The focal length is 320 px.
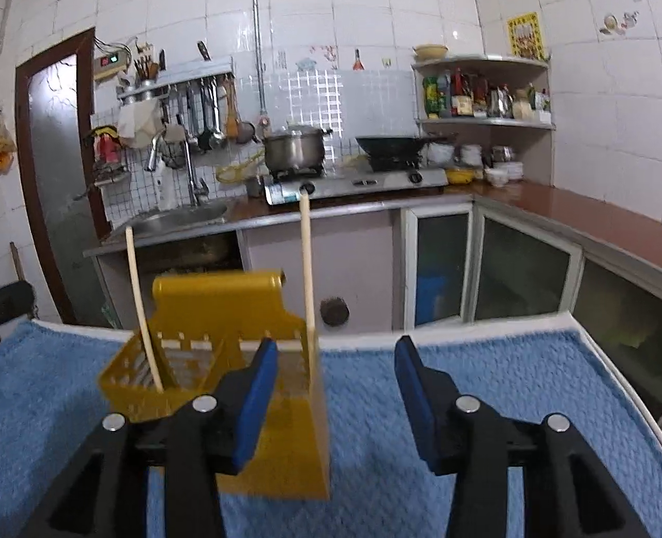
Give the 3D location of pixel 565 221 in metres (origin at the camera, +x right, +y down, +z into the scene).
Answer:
(0.705, -0.138, 0.760)

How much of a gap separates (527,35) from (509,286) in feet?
4.384

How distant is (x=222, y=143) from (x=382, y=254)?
86.2 cm

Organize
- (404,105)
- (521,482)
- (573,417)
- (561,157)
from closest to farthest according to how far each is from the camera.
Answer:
(521,482) < (573,417) < (561,157) < (404,105)

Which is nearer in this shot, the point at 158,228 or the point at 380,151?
the point at 158,228

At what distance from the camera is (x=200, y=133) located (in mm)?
1280

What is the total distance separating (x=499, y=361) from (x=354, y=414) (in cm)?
18.7

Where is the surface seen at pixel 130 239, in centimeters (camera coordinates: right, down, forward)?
(-16.3, -2.3, 22.1)

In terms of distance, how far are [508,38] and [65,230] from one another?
2788mm

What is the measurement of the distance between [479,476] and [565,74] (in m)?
1.700

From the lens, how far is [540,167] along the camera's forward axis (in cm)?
132.9

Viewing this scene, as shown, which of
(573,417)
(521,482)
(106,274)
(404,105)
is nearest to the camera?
(521,482)

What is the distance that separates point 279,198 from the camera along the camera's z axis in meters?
1.070

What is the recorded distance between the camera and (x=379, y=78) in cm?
144.4

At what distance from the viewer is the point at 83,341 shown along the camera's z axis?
1.342 feet

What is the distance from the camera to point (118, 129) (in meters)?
1.106

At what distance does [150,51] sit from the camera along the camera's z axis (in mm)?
1115

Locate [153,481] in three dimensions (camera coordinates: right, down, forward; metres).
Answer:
(-0.164, 0.197, 0.211)

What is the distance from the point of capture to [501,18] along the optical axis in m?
1.200

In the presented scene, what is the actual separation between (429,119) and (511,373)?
1.521m

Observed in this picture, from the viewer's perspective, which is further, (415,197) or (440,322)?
(440,322)

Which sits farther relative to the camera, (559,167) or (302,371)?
(559,167)

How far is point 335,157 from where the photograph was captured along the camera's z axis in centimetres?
155.6
